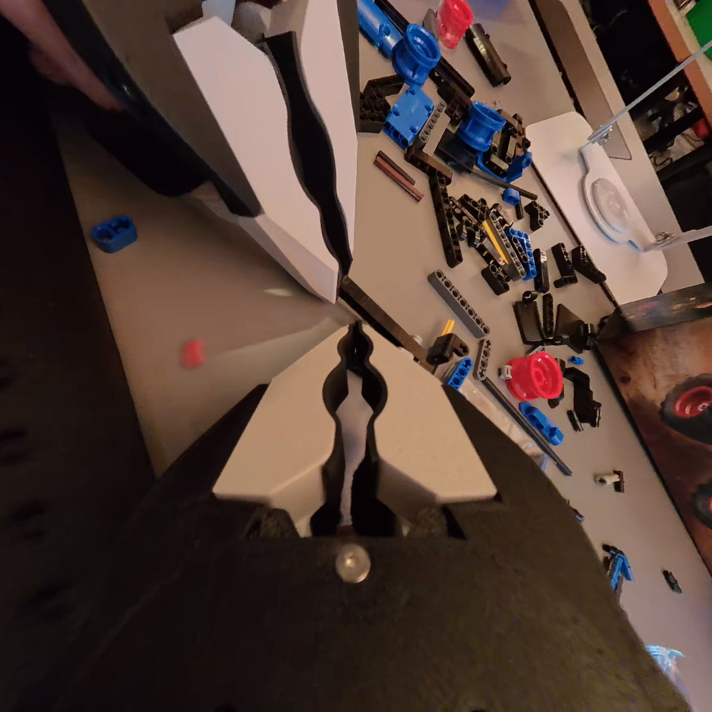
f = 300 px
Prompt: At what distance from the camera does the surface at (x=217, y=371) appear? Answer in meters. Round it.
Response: 0.13 m

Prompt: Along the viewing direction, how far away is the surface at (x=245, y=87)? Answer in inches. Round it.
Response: 3 in

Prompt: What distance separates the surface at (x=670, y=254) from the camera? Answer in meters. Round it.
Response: 0.40 m

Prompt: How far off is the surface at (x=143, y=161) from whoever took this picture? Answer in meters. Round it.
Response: 0.09 m

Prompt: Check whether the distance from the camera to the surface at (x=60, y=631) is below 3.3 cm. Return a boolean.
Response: False

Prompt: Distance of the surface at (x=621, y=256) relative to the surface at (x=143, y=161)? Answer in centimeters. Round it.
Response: 42 cm

